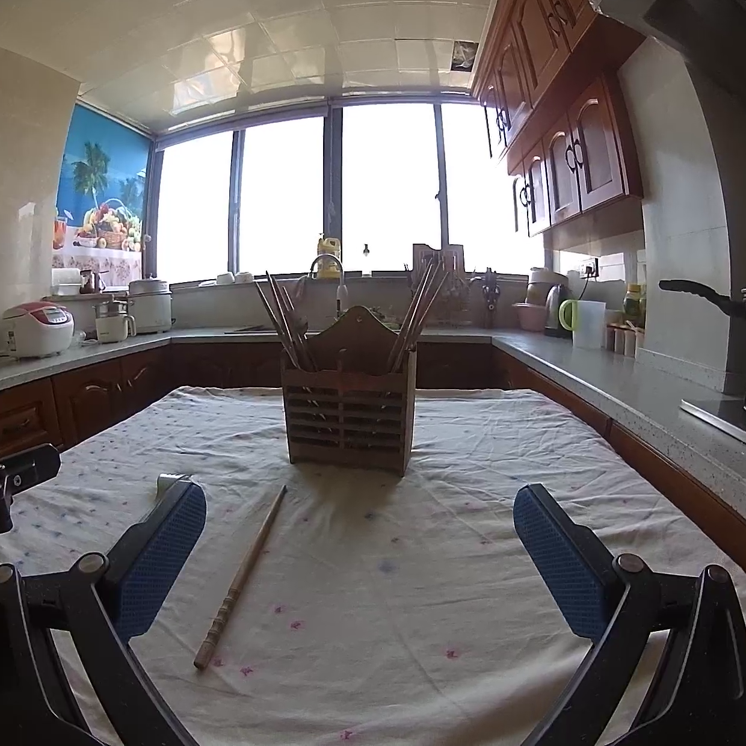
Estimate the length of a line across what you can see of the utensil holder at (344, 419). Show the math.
Physical size ≈ 14.9 cm
Opposite edges: (285, 413), (413, 413)
Apparent size = 413 - 285 = 128 px
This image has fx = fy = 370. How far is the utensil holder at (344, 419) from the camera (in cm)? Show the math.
Depth = focal length * physical size / apparent size = 370 * 14.9 / 128 = 43.1 cm
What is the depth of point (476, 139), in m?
1.89
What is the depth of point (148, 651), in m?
0.15
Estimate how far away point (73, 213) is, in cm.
147.8
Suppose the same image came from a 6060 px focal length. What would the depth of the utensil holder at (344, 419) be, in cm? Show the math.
Depth = focal length * physical size / apparent size = 6060 * 14.9 / 128 = 705.4 cm
